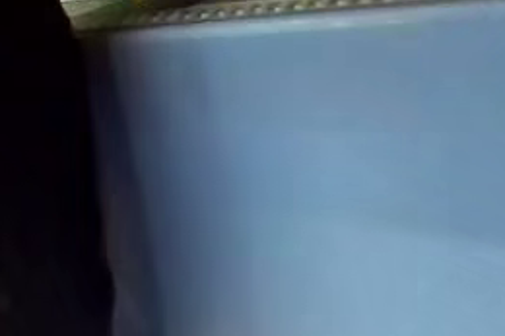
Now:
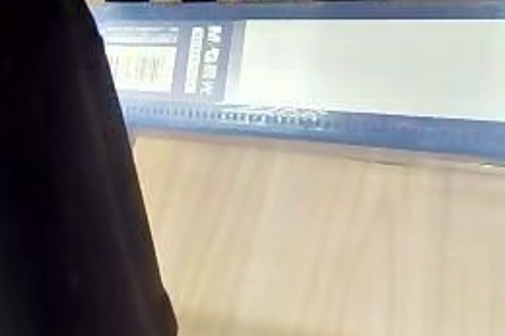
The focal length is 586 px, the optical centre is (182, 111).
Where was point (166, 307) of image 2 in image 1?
on the gripper
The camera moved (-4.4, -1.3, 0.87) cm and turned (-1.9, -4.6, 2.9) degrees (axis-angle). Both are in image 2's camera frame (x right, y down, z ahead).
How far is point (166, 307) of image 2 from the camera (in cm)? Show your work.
Same point in image 1: it moves with the camera, so can't triangulate
Depth by eye ≈ 8.6 cm
